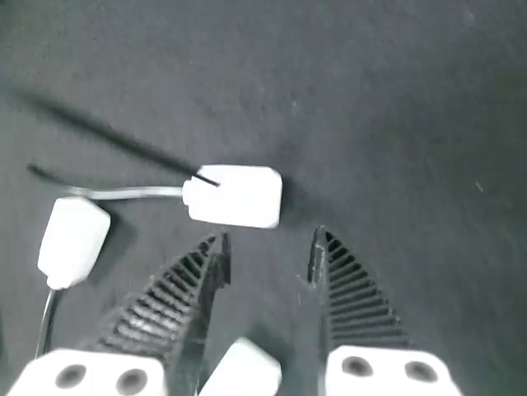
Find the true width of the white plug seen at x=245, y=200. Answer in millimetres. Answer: 33 millimetres
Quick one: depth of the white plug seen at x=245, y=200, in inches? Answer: 7.7 inches
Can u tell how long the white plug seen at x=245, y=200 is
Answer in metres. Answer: 0.056 metres
